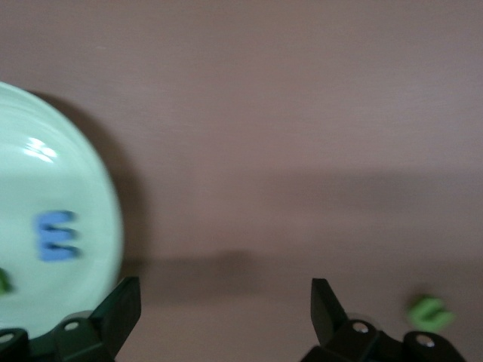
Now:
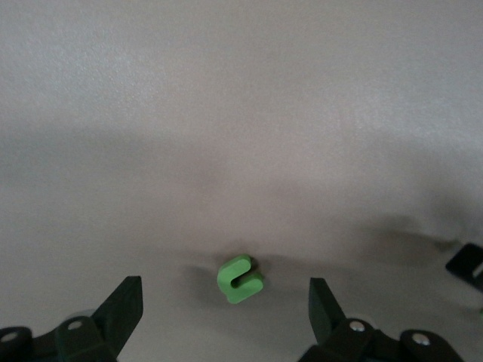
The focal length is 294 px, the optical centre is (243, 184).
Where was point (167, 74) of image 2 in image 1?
[355, 169]
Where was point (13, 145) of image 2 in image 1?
[241, 246]
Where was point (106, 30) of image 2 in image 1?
[305, 146]
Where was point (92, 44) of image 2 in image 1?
[295, 158]
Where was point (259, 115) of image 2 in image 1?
[429, 185]
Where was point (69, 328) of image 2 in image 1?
on the gripper
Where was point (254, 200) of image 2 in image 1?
[434, 250]
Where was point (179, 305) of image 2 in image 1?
hidden
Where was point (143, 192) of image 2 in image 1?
[348, 261]
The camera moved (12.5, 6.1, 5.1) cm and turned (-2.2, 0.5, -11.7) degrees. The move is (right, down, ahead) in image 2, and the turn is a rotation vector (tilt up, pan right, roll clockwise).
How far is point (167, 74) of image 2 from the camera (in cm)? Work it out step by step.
In image 1: (355, 169)
Lens distortion: small
Corrected for the turn = (355, 169) rotated by (2.2, -0.5, 11.7) degrees = (354, 181)
Disparity in x = 354 − 167 = 187 px
Pixels from centre = 354 − 243 = 111 px
Depth = (focal length × move right − pixels from centre × move ahead) ÷ disparity = (294 × 12.5 − 111 × 5.1) ÷ 187 = (3675 − 566.1) ÷ 187 = 3108.9 ÷ 187 = 16.6 cm
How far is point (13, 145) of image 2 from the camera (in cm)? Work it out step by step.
In image 1: (241, 246)
Lens distortion: small
Corrected for the turn = (241, 246) rotated by (2.2, -0.5, 11.7) degrees = (227, 232)
Disparity in x = 227 − 13 = 214 px
Pixels from centre = 227 − 243 = -16 px
Depth = (focal length × move right − pixels from centre × move ahead) ÷ disparity = (294 × 12.5 − (-16) × 5.1) ÷ 214 = (3675 − (-81.6)) ÷ 214 = 3756.6 ÷ 214 = 17.6 cm
